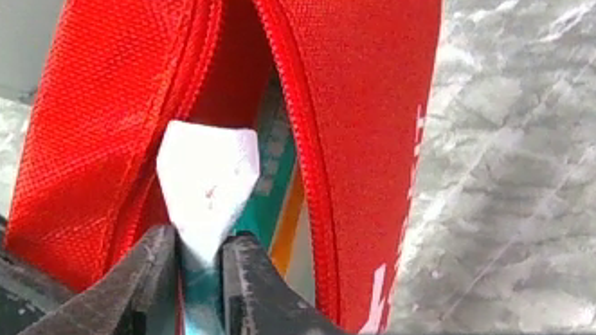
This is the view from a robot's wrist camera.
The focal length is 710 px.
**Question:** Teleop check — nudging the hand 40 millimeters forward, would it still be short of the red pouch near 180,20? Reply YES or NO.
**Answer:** NO

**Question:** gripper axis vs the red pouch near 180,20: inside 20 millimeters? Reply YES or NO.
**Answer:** NO

